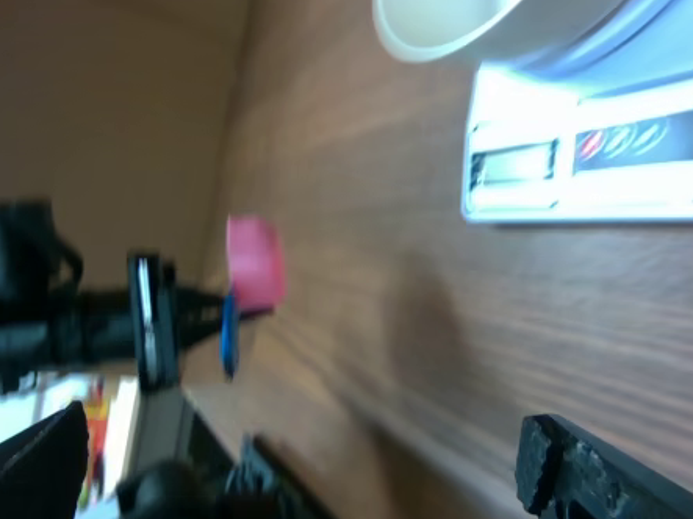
Out of point (524, 121) and point (299, 147), closest to the camera is point (524, 121).
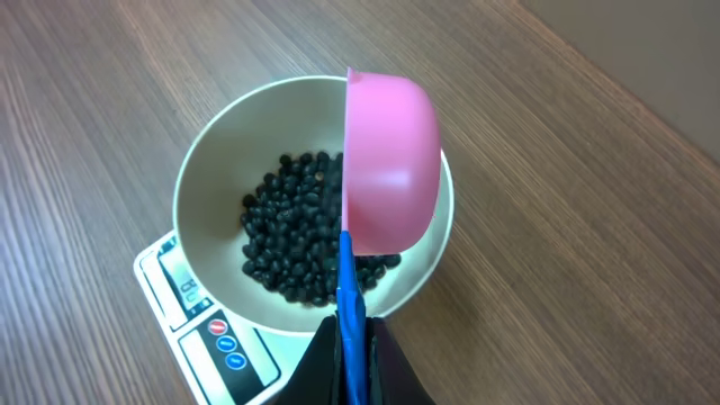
Out of point (412, 18) and point (567, 367), closest to the camera is point (567, 367).
